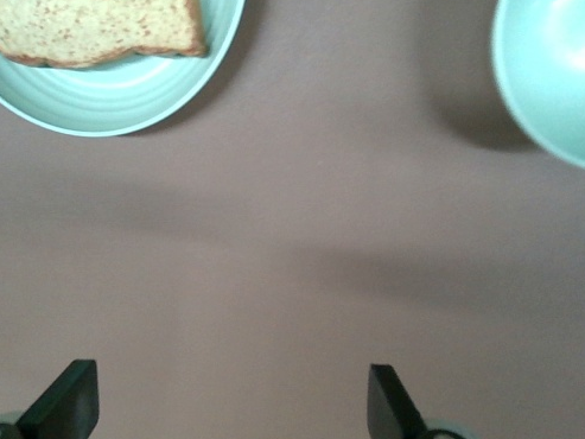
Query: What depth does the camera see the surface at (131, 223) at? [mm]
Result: 318 mm
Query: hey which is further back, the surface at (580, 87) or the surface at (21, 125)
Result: the surface at (21, 125)
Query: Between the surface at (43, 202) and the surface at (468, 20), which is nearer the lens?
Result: the surface at (468, 20)
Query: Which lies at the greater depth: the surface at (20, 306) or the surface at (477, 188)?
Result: the surface at (20, 306)
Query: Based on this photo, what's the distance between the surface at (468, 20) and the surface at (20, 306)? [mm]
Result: 371 mm
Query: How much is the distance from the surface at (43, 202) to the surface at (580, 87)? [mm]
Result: 346 mm
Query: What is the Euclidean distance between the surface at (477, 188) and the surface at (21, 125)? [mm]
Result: 304 mm
